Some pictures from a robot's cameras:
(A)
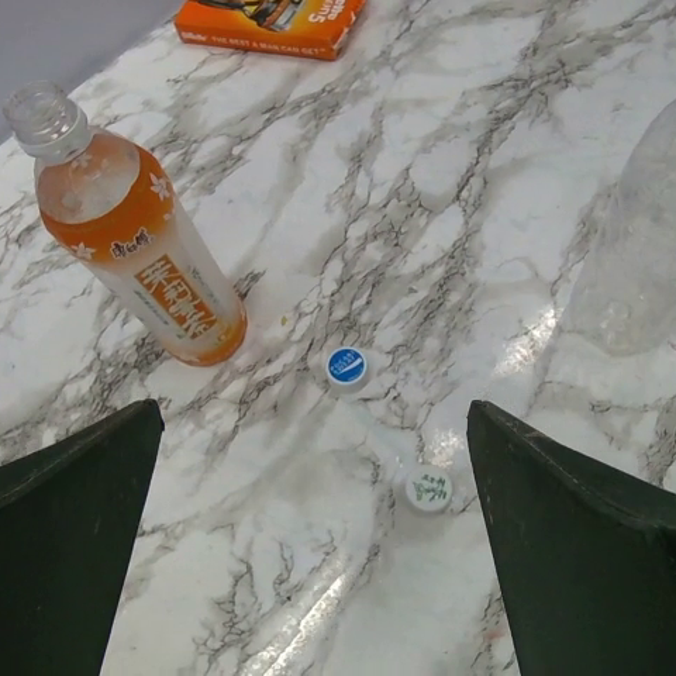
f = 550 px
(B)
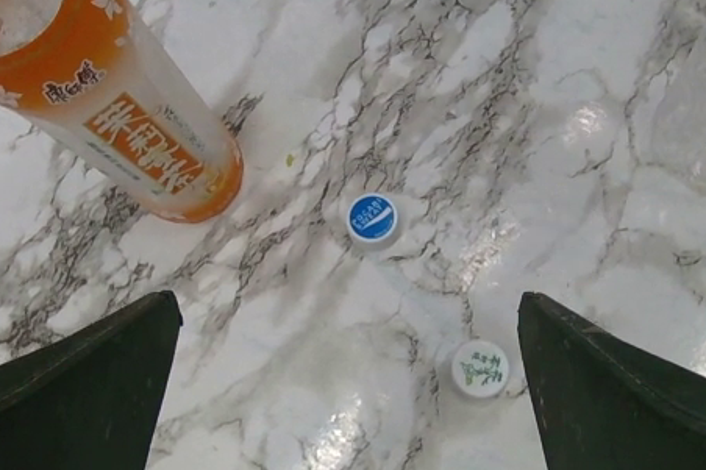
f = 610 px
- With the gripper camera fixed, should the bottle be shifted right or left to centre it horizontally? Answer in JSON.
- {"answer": "right"}
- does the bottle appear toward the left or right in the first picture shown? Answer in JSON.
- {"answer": "left"}
